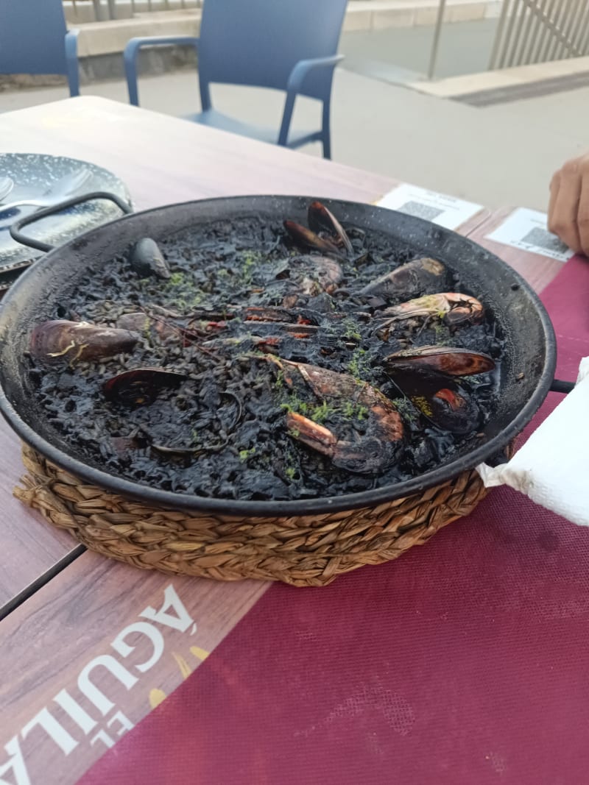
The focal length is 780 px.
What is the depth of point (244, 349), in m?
0.522
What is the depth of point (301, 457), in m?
0.466
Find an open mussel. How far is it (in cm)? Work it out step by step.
Location: (439, 361)
Opposite edges: (383, 360), (494, 362)
Size in the image = √((494 - 383)² + (362 - 360)²) = 111 px
Real size ≈ 7.2 cm
Depth = focal length · real size / size in the image = 780 · 7.2 / 111 = 50.6 cm
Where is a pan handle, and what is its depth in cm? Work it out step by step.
Location: (57, 210)
Opposite edges: (10, 235), (115, 194)
Size in the image = √((115 - 10)² + (235 - 194)²) = 113 px
Real size ≈ 8.8 cm
Depth = focal length · real size / size in the image = 780 · 8.8 / 113 = 60.7 cm
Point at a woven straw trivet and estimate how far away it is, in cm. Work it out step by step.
Location: (242, 536)
Opposite edges: (14, 493), (466, 513)
Size in the image = √((466 - 14)² + (513 - 493)²) = 452 px
Real size ≈ 26.8 cm
Depth = focal length · real size / size in the image = 780 · 26.8 / 452 = 46.2 cm
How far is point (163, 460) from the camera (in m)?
0.463
